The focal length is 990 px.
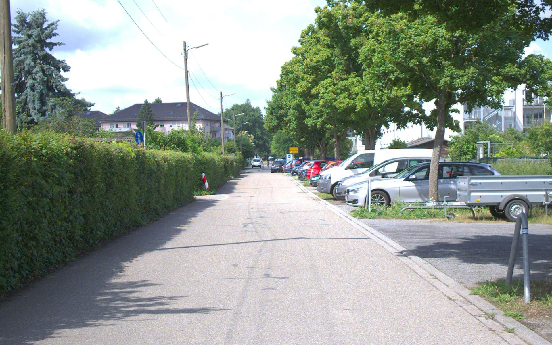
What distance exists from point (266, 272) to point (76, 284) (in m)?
2.60

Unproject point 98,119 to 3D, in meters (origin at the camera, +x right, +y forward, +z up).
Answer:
(-10.60, 59.41, 2.98)

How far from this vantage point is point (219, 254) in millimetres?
14962

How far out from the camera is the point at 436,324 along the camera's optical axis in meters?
9.00

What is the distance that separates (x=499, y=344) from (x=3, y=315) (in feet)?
14.8

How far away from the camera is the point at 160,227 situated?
69.2 ft

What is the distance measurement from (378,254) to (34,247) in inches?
222

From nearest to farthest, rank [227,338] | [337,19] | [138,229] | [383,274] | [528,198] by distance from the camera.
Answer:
[227,338], [383,274], [138,229], [528,198], [337,19]

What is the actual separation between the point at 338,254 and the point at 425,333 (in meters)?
6.58

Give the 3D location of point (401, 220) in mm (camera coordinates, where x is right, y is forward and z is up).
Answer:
(3126, 24138, -1248)

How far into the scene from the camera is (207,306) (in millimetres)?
9854

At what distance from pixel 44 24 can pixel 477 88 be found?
5237cm

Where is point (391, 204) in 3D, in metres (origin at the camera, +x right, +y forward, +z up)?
(3.27, 27.44, -0.99)

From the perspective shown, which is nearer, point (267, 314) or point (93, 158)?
point (267, 314)

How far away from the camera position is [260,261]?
1412 cm

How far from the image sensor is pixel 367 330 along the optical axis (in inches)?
343

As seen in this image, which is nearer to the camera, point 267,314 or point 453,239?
point 267,314

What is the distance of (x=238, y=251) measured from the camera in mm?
15622

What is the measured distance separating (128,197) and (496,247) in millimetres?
6592

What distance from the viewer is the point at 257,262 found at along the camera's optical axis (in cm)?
1399

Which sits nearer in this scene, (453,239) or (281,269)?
(281,269)

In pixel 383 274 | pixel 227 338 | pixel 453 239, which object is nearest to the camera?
pixel 227 338

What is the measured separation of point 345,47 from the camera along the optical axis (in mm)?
40664
